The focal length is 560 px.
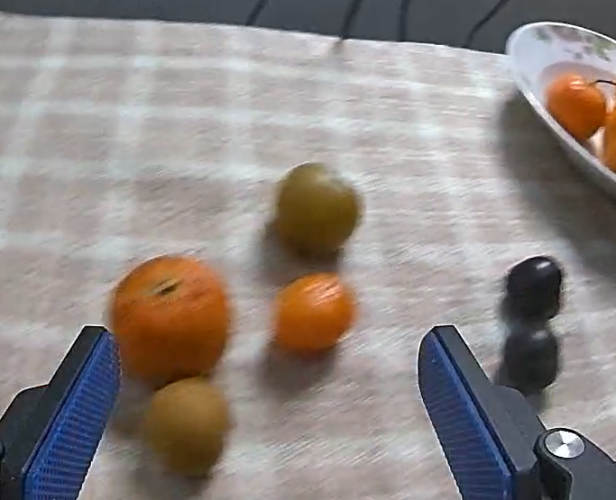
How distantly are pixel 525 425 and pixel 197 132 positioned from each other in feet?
0.629

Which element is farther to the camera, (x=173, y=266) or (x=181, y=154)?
(x=181, y=154)

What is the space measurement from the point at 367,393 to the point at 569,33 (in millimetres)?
284

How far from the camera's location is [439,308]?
20.6 centimetres

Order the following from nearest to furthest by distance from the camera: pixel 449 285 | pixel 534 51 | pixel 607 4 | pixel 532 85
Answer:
pixel 449 285, pixel 532 85, pixel 534 51, pixel 607 4

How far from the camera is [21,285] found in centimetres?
17.4

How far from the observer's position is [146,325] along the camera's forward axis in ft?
0.492

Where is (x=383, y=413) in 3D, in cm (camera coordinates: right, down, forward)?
(2.5, 5.4, 17.6)

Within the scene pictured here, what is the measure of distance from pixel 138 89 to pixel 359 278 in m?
0.137

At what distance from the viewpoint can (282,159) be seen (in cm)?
23.8

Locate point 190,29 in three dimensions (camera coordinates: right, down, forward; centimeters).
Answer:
(-6.5, -12.2, 28.6)

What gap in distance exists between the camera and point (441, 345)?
0.110 meters

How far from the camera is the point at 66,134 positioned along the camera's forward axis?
0.723ft

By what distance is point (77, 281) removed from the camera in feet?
0.593

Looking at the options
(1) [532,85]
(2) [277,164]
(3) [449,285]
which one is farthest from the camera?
(1) [532,85]

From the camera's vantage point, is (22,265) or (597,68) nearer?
(22,265)

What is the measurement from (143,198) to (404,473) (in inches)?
5.45

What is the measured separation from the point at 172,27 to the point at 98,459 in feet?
0.762

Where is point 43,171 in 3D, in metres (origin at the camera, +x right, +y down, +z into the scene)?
(-0.107, -0.030, 0.206)

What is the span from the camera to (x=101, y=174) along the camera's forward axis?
211mm

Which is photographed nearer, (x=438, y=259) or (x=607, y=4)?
(x=438, y=259)

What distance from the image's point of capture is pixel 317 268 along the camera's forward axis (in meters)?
0.206

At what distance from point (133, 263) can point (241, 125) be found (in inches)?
3.47
